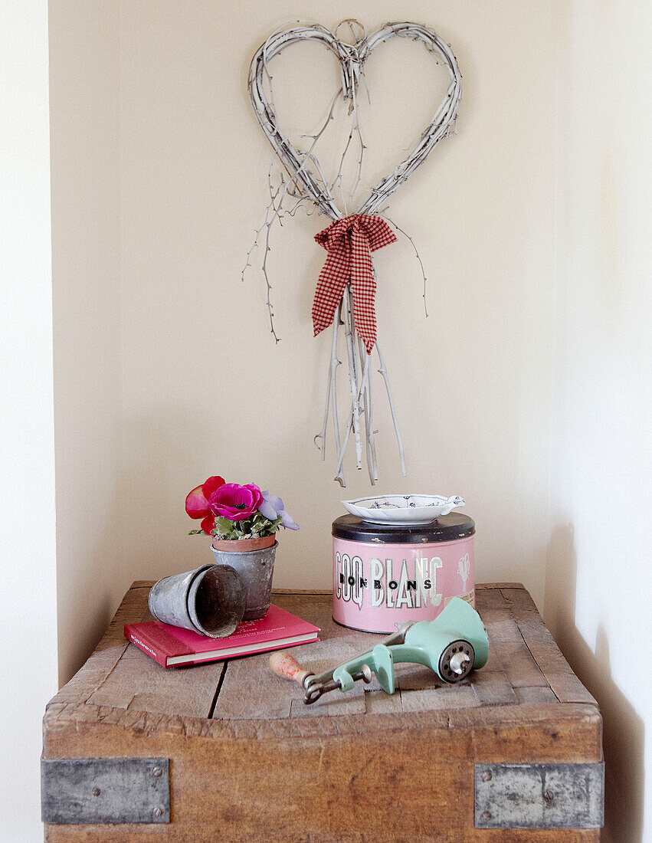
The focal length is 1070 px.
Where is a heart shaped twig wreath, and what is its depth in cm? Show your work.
Pixel: (347, 222)
Edges: (344, 24), (344, 482)
Apparent size = 482 - 24 = 458 px
Actual size: about 69.6 cm
Depth = focal length * actual size / apparent size = 1070 * 69.6 / 458 = 162.6 cm
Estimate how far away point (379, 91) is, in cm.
166.4
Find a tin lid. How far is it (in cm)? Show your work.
Pixel: (403, 533)
Edges: (332, 531), (473, 529)
Apparent size = sqrt((473 - 332)^2 + (531 - 529)^2) = 141 px
Actual size: about 18.7 cm
Depth = focal length * actual size / apparent size = 1070 * 18.7 / 141 = 141.9 cm
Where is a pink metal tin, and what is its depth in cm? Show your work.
Pixel: (400, 570)
Edges: (332, 587), (473, 551)
Apparent size = sqrt((473 - 332)^2 + (587 - 551)^2) = 146 px
Actual size: about 19.0 cm
Depth = focal length * actual size / apparent size = 1070 * 19.0 / 146 = 139.2 cm
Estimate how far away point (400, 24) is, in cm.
162.4
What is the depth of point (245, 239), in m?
1.679
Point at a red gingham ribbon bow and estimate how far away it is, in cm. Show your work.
Pixel: (353, 269)
Edges: (358, 213), (366, 352)
Apparent size = sqrt((366 - 358)^2 + (352 - 213)^2) = 139 px
Actual size: about 20.9 cm
Depth = focal length * actual size / apparent size = 1070 * 20.9 / 139 = 160.9 cm
